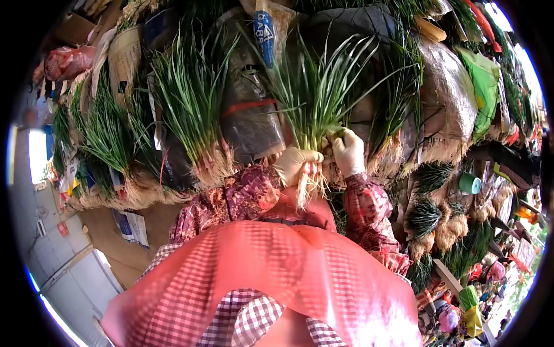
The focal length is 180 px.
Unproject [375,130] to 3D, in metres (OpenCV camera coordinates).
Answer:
(0.275, -0.126, 0.464)

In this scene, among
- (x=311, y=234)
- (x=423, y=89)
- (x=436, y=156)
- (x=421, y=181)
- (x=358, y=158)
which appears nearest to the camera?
(x=311, y=234)

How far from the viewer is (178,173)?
54.0cm

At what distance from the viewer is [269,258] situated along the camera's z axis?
200mm

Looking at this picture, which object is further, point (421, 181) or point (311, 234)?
point (421, 181)

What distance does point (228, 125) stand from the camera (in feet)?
1.655

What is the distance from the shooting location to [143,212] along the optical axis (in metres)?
1.446

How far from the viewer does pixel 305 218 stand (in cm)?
41.3

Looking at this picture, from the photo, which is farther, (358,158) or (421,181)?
(421,181)

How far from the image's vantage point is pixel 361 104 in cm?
46.6

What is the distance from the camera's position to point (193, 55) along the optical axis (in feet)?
1.353

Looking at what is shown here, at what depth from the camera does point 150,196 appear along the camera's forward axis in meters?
0.785

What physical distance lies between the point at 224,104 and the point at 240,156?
17.2 centimetres

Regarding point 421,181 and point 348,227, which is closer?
point 348,227

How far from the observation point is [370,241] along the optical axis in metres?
0.317

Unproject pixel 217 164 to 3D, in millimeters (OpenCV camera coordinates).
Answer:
(-207, -24, 530)

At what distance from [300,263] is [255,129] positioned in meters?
0.402

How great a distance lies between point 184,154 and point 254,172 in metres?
0.338

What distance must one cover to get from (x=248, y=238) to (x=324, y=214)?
0.339 meters

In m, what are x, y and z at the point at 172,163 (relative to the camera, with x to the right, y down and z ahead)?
(-0.386, -0.031, 0.531)

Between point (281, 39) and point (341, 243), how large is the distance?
0.569m

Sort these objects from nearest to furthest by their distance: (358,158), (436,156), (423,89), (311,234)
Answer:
(311,234)
(358,158)
(423,89)
(436,156)

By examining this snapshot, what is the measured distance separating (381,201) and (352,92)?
0.323m
